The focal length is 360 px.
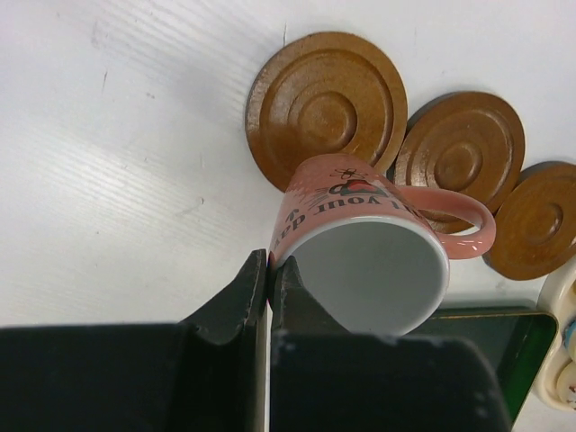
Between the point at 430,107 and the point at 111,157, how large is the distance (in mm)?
219

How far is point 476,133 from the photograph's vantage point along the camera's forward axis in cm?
25.7

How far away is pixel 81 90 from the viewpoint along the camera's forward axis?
0.205m

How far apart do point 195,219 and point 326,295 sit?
12.7 cm

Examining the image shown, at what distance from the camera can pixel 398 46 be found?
0.754 ft

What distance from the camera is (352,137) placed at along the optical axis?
0.798 feet

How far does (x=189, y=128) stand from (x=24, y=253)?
0.460ft

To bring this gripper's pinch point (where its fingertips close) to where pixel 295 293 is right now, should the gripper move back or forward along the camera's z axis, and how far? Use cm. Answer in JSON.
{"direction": "back", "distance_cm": 5.3}

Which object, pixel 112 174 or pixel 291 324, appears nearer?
pixel 291 324

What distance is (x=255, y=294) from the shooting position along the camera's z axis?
9.6 cm

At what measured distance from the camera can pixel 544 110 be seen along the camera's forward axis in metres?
0.269

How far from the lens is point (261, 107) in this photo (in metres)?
0.225

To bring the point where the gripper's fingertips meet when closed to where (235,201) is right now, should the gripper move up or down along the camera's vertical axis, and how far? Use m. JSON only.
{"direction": "up", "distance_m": 0.030}

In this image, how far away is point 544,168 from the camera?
28.1cm

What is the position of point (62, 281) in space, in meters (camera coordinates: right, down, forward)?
(-0.158, 0.043, 0.248)

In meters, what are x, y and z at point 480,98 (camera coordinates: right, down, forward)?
(0.136, -0.085, 0.246)

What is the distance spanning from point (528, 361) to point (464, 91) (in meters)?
0.293

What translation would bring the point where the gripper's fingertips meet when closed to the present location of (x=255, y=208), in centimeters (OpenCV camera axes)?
(-1.7, -2.6, 10.5)

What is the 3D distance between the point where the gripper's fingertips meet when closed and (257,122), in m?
0.112

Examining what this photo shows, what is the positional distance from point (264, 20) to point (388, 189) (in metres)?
0.136

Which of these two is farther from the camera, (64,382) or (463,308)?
(463,308)

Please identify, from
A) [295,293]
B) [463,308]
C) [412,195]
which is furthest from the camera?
[463,308]

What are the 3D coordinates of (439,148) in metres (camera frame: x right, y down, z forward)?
(0.112, -0.052, 0.257)

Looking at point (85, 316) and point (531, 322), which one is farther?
point (531, 322)

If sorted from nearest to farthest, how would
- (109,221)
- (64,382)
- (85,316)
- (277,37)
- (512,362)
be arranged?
(64,382) < (277,37) < (109,221) < (85,316) < (512,362)

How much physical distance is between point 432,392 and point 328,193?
0.111 m

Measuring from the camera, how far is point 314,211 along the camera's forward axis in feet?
0.420
